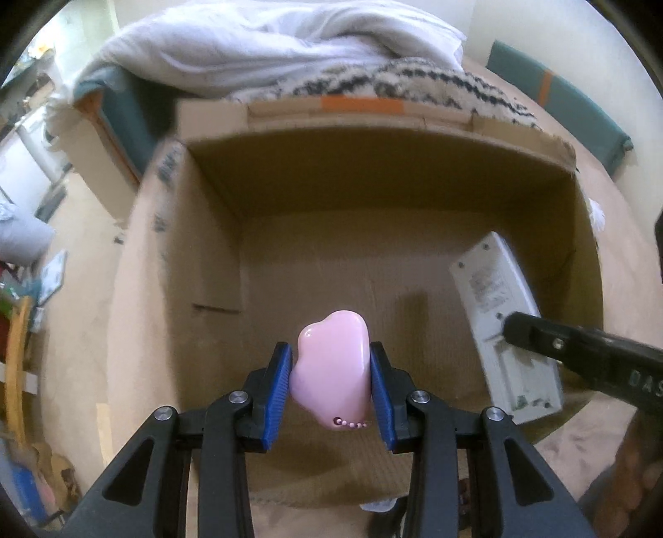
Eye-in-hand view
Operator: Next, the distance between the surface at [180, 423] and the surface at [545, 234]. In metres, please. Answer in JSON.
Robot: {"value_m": 0.286}
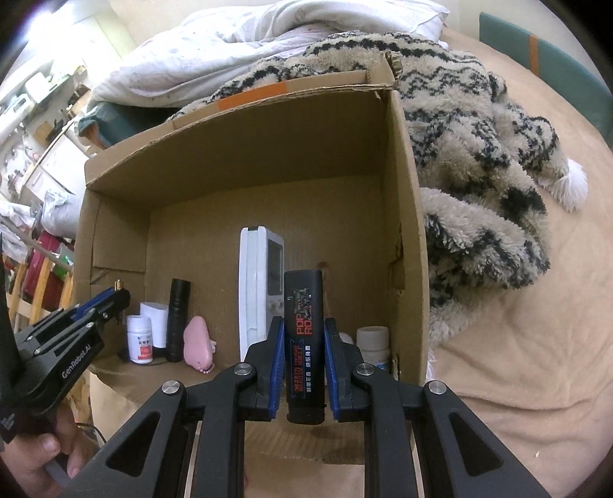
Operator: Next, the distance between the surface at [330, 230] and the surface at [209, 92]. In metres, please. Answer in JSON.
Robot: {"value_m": 0.437}
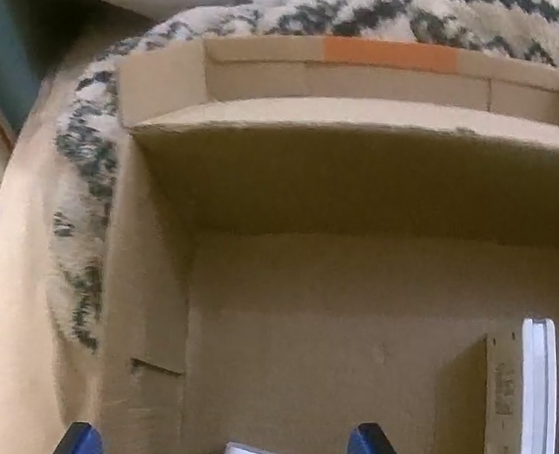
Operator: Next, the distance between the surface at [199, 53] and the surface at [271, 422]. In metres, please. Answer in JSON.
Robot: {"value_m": 0.242}
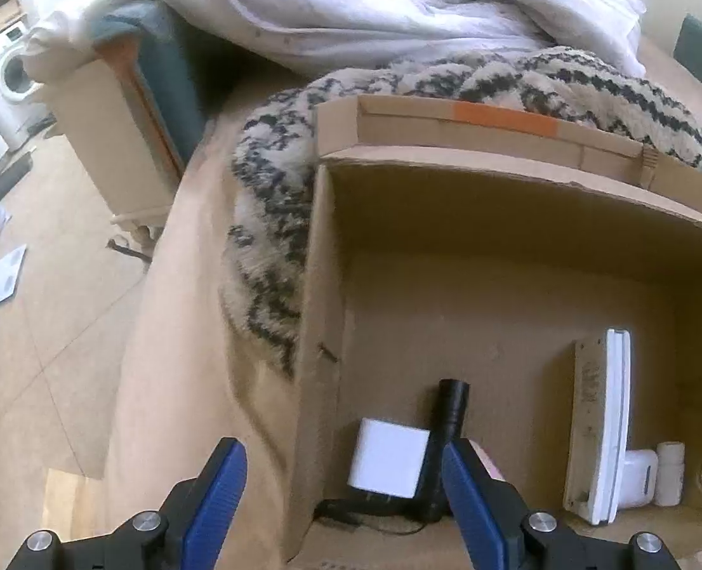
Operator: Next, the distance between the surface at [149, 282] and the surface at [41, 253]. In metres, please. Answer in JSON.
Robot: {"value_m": 1.162}
